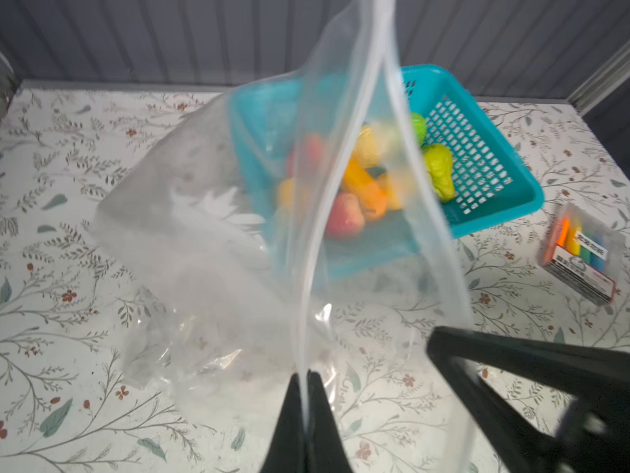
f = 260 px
**Question:** Given 3 inches, is the surface at <495, 446> nearer the camera than that? Return a boolean.
**Answer:** False

**Question:** hey which is further back, the surface at <119, 278> or the surface at <150, 128>
**Answer:** surface at <150, 128>

**Question:** Estimate the camera's range to the surface at <551, 252>. (in inches) Just the number.
**Answer:** 16.7

**Question:** Give the depth of the surface at <503, 51> relative to the camera. (in inches) Just the number.
**Answer:** 21.4

**Question:** Please give distance of the surface at <495, 446> from the surface at <551, 252>. (in inches) Just the number.
**Answer:** 16.4

**Question:** depth from camera for the surface at <573, 254>
(in inches) Just the number.
**Answer:** 16.6

**Question:** The surface at <474, 261> — depth in inches? Just the number.
**Answer:** 16.1

